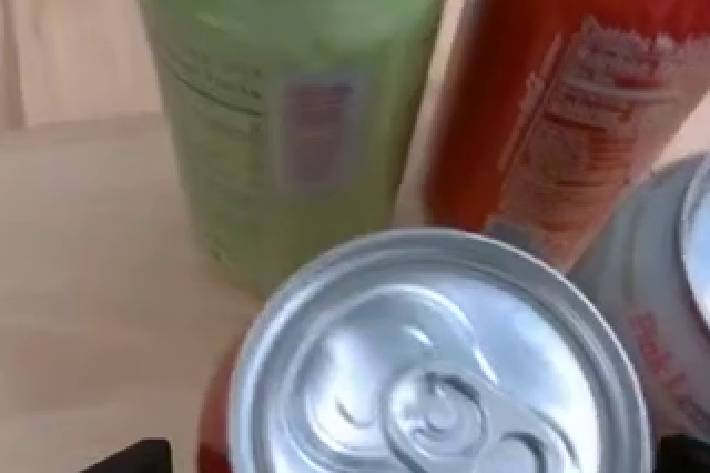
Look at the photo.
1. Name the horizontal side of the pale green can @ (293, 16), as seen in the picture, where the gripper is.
right
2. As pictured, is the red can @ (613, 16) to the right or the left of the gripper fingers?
right
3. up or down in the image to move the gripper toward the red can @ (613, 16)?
up
